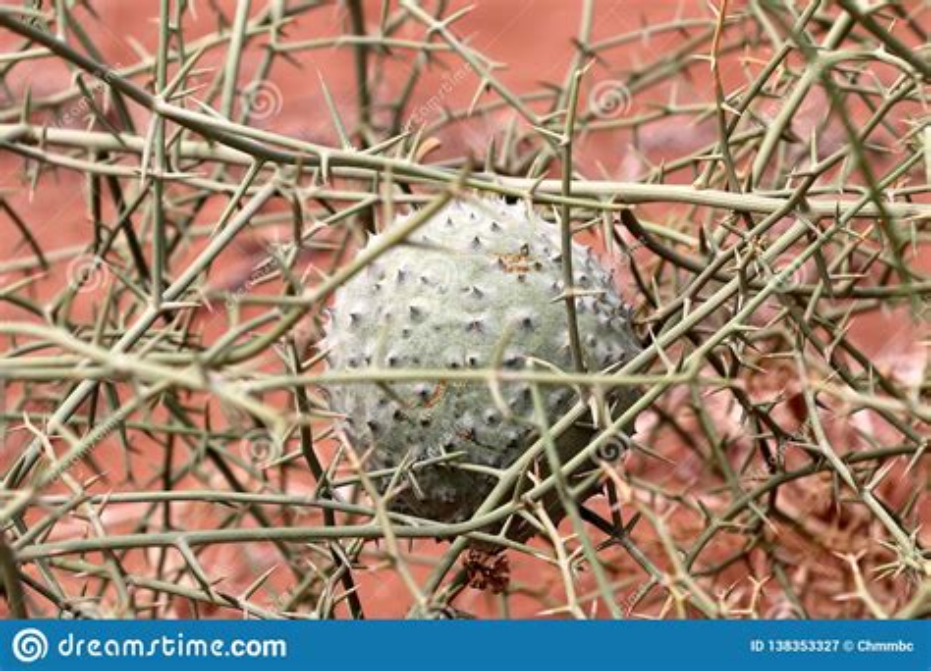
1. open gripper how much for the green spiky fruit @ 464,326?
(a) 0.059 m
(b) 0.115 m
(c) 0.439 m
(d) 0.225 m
(b) 0.115 m
